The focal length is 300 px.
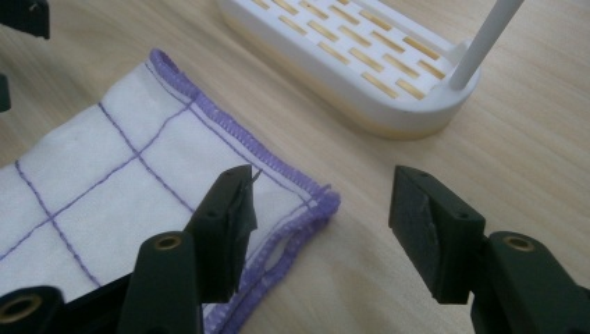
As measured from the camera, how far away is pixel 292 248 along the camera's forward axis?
0.13m

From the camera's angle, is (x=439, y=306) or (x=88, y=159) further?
(x=88, y=159)

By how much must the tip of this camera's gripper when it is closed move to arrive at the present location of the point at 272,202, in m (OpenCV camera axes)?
(-0.019, 0.010, 0.029)

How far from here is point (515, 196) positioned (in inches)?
5.48

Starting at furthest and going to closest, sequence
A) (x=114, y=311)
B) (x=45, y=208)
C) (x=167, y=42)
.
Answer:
1. (x=167, y=42)
2. (x=45, y=208)
3. (x=114, y=311)

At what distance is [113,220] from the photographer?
143mm

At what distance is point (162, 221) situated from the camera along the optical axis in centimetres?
14.1

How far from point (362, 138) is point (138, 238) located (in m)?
0.12

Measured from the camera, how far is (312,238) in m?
0.14

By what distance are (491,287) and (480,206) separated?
0.283 ft

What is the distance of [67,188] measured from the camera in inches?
5.96

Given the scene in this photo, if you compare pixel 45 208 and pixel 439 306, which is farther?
pixel 45 208

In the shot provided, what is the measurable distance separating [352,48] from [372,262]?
0.11m

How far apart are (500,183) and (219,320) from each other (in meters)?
0.14

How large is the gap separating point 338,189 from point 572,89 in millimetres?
141

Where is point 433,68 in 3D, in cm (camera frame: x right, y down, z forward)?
(7.3, -5.1, 15.7)

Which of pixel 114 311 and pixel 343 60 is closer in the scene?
pixel 114 311

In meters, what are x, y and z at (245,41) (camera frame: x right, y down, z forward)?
(-0.030, -0.078, 0.188)

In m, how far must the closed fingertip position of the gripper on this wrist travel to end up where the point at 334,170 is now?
0.04

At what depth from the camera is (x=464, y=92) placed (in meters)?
0.13

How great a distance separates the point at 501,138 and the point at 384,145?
0.06 meters

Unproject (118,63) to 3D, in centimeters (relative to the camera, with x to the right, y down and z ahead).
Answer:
(-10.9, -6.4, 18.6)

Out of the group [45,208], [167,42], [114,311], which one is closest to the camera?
[114,311]

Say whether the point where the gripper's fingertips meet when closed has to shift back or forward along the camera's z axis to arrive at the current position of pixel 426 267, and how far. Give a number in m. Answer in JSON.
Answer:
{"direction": "back", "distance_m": 0.033}

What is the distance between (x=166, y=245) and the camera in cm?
6.6

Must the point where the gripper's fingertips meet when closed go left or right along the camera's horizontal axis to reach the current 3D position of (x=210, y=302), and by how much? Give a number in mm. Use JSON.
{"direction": "left", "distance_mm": 29}

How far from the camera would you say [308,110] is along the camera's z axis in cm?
16.4
